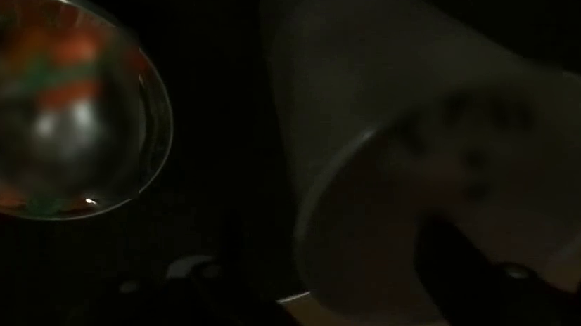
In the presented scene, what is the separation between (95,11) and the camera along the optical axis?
207 millimetres

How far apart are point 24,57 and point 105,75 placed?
40mm

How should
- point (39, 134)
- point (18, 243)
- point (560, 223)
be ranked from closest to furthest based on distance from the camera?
point (560, 223), point (39, 134), point (18, 243)

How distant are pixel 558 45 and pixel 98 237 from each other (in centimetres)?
32.4

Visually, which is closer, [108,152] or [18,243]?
[108,152]

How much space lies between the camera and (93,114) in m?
0.265

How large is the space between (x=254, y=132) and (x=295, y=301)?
179 mm

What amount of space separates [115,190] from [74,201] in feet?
0.071

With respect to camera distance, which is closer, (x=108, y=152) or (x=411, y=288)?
(x=411, y=288)

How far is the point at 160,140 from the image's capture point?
0.256m

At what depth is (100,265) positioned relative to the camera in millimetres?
370

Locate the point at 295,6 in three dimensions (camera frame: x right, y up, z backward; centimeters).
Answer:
(0.1, 6.3, -21.3)

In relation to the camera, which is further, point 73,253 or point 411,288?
point 73,253

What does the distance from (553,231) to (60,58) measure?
0.762 ft

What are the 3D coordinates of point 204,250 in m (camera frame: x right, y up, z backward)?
(-0.065, -0.066, -0.384)

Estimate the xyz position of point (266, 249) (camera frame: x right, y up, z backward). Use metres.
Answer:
(-0.019, -0.067, -0.396)

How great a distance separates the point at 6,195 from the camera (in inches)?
9.63

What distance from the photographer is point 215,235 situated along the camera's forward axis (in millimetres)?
376

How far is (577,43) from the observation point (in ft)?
1.124

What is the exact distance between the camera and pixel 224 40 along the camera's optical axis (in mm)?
288

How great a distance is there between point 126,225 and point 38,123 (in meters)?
0.119

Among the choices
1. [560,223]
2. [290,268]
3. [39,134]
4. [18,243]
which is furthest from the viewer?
[290,268]

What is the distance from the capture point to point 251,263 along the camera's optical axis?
1.321 ft
